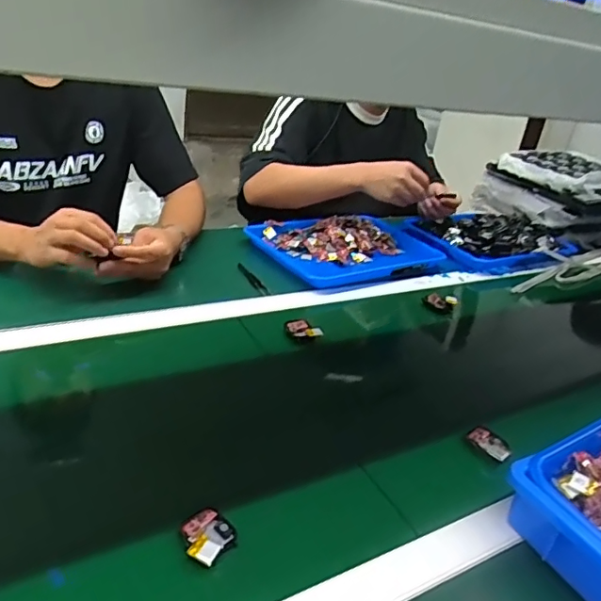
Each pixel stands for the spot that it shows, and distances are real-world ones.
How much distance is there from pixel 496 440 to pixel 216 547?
0.340 m

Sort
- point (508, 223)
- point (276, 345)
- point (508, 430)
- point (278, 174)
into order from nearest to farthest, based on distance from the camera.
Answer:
point (276, 345), point (508, 430), point (278, 174), point (508, 223)

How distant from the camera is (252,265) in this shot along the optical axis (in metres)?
0.938

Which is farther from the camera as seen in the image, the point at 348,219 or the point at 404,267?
the point at 348,219

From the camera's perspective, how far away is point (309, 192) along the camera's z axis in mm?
1075

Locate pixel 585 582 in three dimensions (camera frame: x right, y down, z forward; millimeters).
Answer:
(232, 229, 443)

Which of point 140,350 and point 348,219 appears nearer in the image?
point 140,350

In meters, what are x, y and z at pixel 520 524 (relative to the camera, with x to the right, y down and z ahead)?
(0.200, 0.204, 0.497)

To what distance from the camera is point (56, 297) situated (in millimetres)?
823

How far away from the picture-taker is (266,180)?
108.7 centimetres

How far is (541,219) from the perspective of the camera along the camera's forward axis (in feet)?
4.197

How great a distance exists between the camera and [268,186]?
3.575 feet

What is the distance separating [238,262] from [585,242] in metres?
0.844

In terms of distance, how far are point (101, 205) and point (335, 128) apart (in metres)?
0.552

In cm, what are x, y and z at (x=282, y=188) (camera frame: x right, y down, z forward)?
(-3.6, -22.2, 108.4)

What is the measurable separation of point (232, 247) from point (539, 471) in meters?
0.641

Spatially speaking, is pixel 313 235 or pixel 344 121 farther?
pixel 344 121

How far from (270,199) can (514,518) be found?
2.516ft

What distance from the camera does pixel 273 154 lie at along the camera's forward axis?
1.108 metres

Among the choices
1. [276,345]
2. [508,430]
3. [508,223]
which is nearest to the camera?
[276,345]

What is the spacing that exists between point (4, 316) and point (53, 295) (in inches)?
2.92

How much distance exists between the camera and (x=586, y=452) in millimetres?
515

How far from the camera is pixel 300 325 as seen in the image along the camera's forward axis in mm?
767
